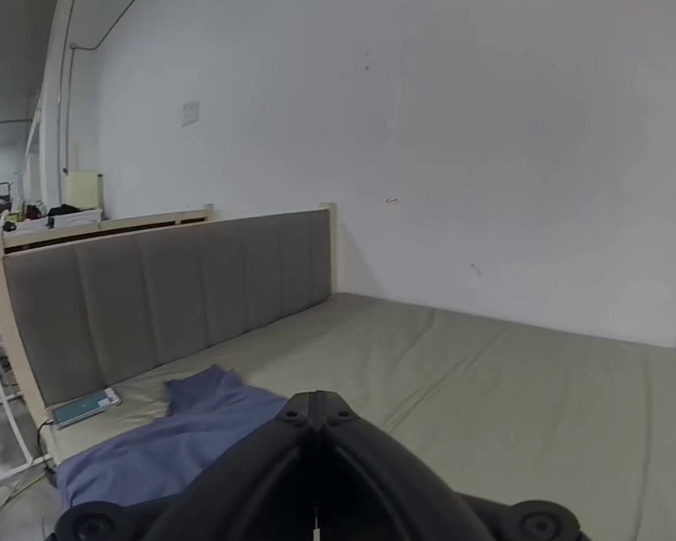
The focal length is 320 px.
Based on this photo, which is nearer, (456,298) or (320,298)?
(456,298)

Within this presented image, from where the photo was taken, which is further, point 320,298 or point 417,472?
point 320,298

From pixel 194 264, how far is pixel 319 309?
1.684 feet

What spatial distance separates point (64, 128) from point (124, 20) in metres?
1.660

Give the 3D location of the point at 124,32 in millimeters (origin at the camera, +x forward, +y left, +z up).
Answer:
(2311, 2246, 2575)

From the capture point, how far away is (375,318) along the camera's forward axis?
1088 millimetres

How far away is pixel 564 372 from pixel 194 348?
0.998m

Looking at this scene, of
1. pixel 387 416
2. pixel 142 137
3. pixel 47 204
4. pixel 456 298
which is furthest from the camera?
pixel 47 204

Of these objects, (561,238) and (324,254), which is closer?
(561,238)

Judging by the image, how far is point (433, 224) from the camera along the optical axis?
1.128 metres

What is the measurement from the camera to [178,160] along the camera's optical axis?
1.970 metres

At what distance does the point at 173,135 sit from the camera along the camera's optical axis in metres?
1.963

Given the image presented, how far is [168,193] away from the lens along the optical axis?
2.120m

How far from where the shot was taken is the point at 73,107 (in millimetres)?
2933

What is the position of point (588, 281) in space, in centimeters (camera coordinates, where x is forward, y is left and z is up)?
(85.2, -82.0, -4.1)

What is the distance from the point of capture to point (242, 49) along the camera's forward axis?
145.6 cm

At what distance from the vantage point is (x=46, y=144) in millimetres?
2777

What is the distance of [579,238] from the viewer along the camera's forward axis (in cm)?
85.0

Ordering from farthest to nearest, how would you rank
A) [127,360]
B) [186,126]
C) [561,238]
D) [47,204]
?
1. [47,204]
2. [186,126]
3. [561,238]
4. [127,360]

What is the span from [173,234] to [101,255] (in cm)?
19.7

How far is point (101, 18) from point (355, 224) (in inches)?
172.91

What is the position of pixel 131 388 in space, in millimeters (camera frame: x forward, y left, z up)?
(625, 482, -284)

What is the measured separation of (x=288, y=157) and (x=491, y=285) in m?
1.035
